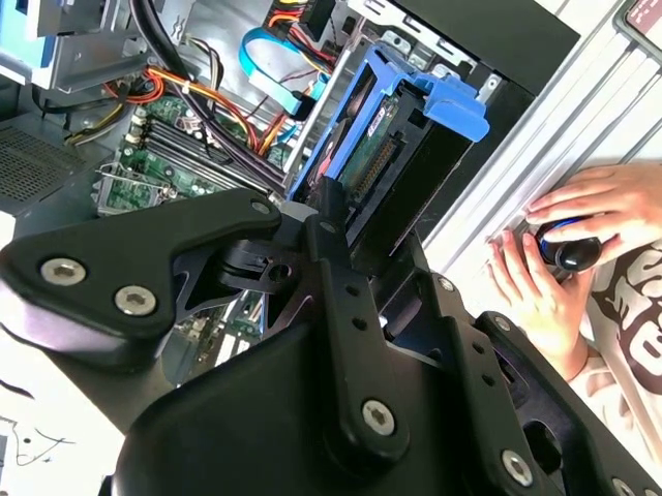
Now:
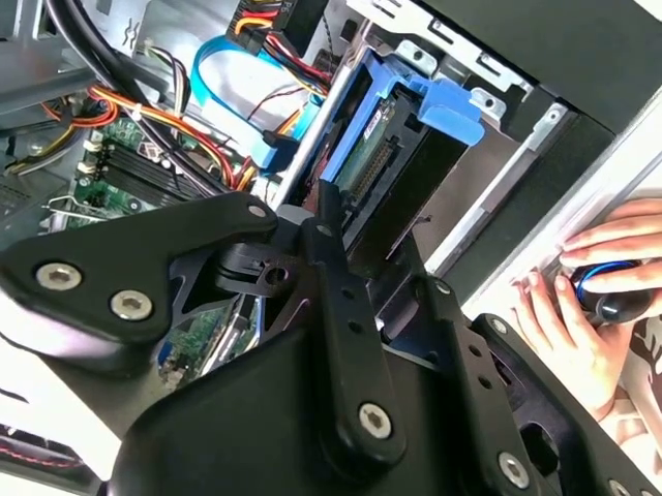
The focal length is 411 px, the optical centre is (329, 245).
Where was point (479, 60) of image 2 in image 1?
[438, 44]
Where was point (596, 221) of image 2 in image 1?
[557, 186]
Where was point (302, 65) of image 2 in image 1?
[314, 51]
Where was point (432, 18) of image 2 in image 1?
[406, 15]
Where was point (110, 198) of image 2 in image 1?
[149, 166]
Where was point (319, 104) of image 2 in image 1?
[325, 82]
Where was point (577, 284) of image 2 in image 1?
[541, 240]
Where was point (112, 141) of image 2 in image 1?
[153, 116]
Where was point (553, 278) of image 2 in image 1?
[522, 236]
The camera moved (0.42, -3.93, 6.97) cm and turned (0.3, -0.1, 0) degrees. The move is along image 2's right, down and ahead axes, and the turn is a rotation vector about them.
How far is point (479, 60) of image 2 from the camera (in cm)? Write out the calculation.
Same point in image 1: (438, 44)
Lens distortion: small
Without the rotation = (438, 44) rotated by (-0.3, 0.1, 0) degrees = (438, 47)
Shift in x = 438 - 479 = -41 px
Pixels from centre = 438 - 329 = 109 px
Depth = (focal length · move right - pixels from centre · move ahead) / shift = (411 · 0.42 - 109 · 6.97) / (-41) = (172.62 - 759.73) / (-41) = -587.11 / (-41) = 14.3 cm
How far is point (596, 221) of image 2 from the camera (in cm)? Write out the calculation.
Same point in image 1: (557, 186)
Lens distortion: small
Without the rotation = (557, 186) rotated by (-0.3, 0.1, 0) degrees = (558, 188)
Shift in x = 558 - 596 = -38 px
Pixels from centre = 558 - 329 = 229 px
Depth = (focal length · move right - pixels from centre · move ahead) / shift = (411 · 0.42 - 229 · 6.97) / (-38) = (172.62 - 1596.13) / (-38) = -1423.51 / (-38) = 37.5 cm
